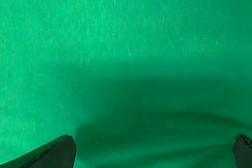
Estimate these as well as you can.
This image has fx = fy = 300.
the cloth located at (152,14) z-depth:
12.8 centimetres
